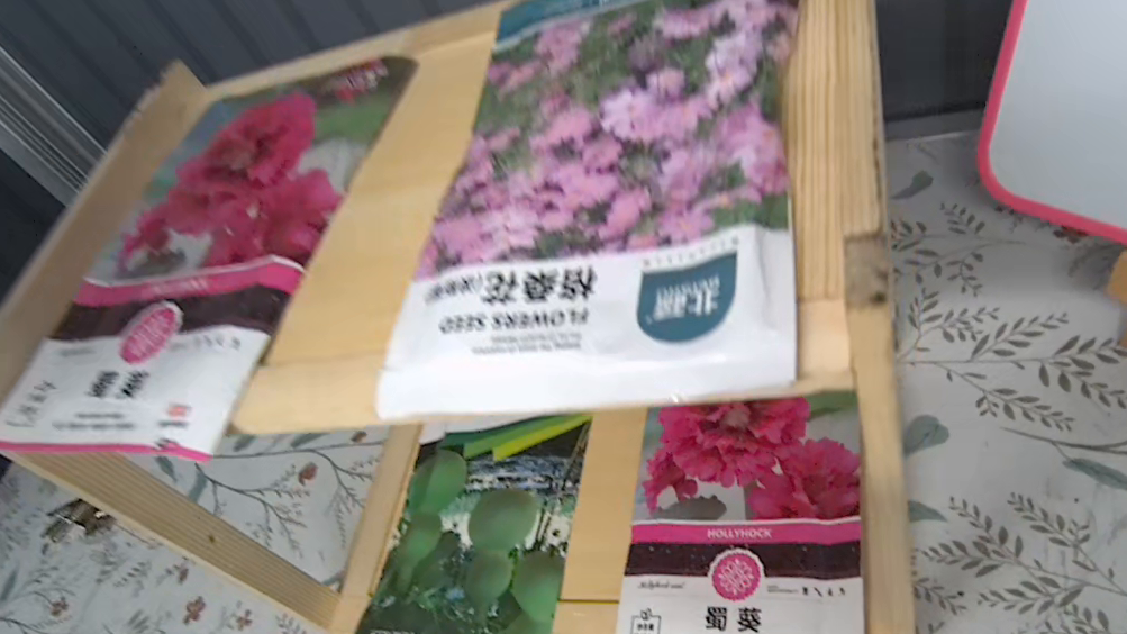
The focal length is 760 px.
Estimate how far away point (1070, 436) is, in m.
0.359
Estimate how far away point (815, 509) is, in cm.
36.0
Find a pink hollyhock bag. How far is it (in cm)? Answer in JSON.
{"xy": [133, 380], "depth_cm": 25.4}
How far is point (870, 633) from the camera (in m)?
0.327
